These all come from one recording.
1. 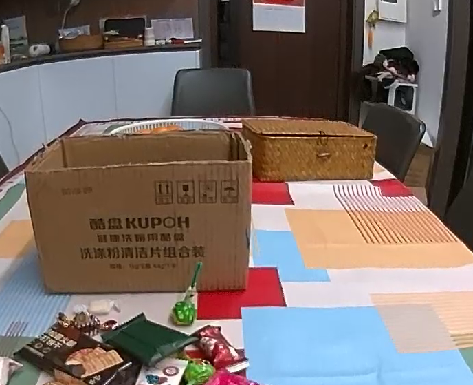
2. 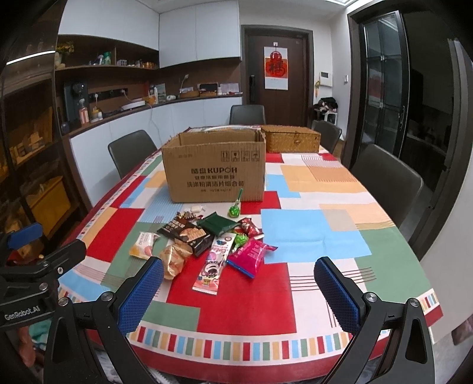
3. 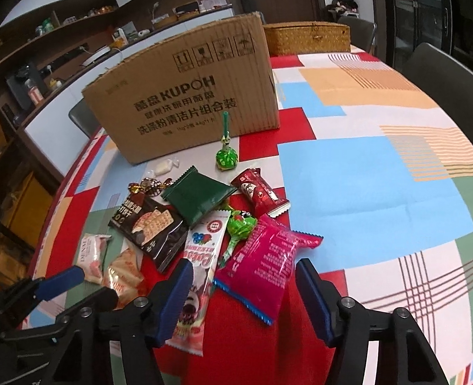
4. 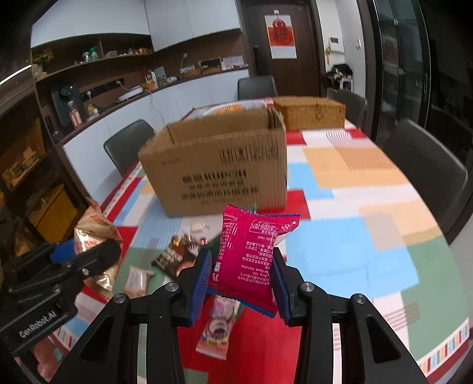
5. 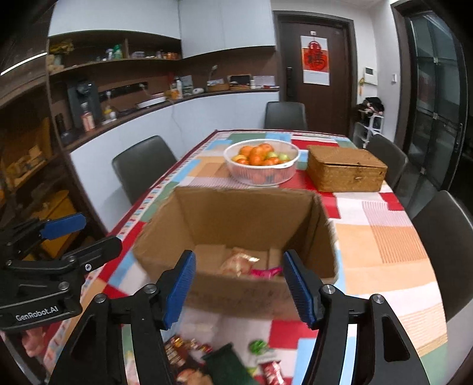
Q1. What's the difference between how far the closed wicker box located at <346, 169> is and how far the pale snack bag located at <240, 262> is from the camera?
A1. About 16 centimetres

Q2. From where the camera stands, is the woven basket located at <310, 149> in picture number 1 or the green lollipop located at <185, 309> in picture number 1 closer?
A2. The green lollipop

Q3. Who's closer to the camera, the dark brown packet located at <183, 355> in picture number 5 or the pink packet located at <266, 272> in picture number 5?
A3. The dark brown packet

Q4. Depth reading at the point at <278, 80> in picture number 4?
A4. About 200 centimetres

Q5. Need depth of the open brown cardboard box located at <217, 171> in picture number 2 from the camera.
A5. About 40 centimetres

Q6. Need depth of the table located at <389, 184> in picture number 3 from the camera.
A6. About 17 centimetres

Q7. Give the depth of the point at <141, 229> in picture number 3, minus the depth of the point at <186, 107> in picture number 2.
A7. -179 centimetres

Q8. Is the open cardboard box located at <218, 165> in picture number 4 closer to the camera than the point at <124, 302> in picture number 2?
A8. Nope

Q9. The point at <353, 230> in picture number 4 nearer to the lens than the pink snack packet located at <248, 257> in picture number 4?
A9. Nope

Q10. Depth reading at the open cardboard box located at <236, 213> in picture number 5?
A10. About 30 centimetres

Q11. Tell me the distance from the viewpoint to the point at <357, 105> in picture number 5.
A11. About 162 centimetres

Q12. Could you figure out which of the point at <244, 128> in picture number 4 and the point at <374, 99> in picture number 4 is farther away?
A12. The point at <374, 99> in picture number 4

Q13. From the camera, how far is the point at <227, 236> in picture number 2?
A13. About 34 centimetres

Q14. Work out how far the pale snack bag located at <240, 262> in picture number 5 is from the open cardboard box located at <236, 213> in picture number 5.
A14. About 8 centimetres

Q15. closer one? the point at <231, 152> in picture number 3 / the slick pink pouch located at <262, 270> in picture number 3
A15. The slick pink pouch located at <262, 270> in picture number 3

